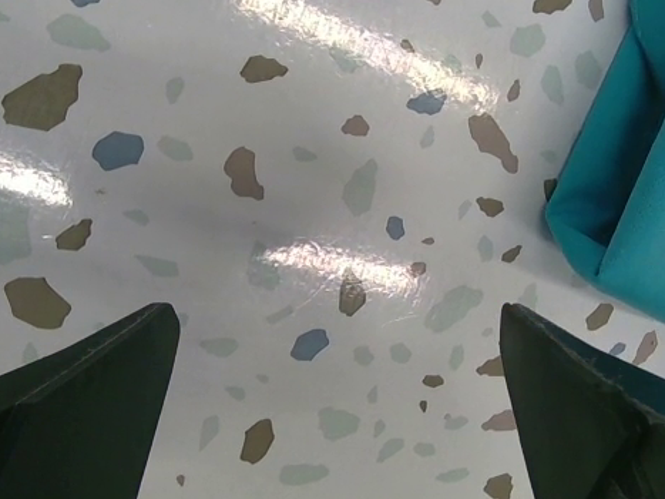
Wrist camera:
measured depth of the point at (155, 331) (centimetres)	13.5
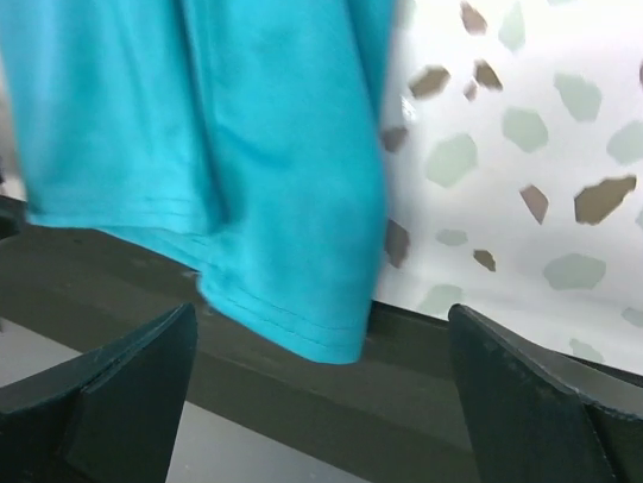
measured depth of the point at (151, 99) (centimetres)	19.5
